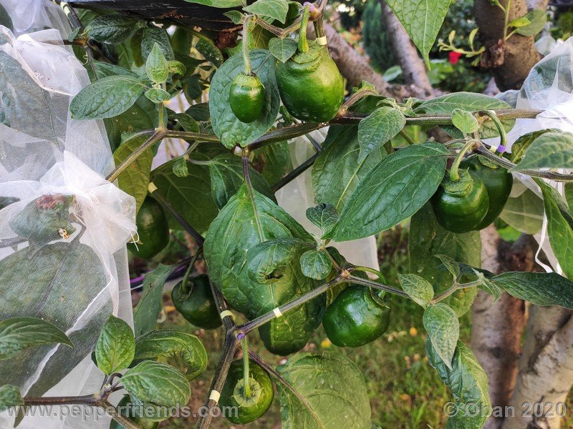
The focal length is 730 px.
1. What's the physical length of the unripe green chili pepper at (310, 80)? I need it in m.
0.07 m
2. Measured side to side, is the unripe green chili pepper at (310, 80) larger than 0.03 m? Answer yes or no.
yes
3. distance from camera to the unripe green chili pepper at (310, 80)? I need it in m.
0.46 m
